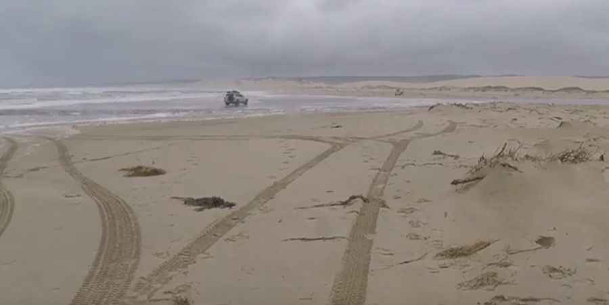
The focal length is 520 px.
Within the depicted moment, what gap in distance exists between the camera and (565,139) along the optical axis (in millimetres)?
13031

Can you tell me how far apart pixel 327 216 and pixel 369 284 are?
2.05 m

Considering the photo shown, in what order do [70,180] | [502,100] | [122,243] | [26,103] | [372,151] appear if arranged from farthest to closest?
[502,100] > [26,103] > [372,151] > [70,180] > [122,243]

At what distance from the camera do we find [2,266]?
5.23 m

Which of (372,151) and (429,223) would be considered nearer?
(429,223)

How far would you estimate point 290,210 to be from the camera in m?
7.07

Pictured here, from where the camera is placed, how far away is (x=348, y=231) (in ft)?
20.1

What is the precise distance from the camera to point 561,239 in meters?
5.37

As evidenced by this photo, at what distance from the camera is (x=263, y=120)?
2284 cm

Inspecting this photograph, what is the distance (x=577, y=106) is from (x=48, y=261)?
34.8 metres

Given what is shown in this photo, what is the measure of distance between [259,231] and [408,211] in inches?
80.0

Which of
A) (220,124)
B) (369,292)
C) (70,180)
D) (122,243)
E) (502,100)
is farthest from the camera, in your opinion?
(502,100)

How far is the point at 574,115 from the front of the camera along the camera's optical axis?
77.1 ft

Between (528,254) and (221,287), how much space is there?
298 cm

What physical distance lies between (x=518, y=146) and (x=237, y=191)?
7.18 meters

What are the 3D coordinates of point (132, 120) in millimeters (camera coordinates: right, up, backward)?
(-8027, 1488, -24438)

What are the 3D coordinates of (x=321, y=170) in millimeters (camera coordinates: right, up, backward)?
(318, -350, -10008)

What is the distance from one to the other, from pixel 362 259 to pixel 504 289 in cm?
140

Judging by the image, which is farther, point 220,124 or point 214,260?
point 220,124

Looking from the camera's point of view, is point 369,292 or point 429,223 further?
point 429,223

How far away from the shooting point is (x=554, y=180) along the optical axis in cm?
698

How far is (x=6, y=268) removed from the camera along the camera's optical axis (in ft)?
17.0

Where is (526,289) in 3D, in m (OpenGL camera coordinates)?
(1.90, -1.17, -4.47)
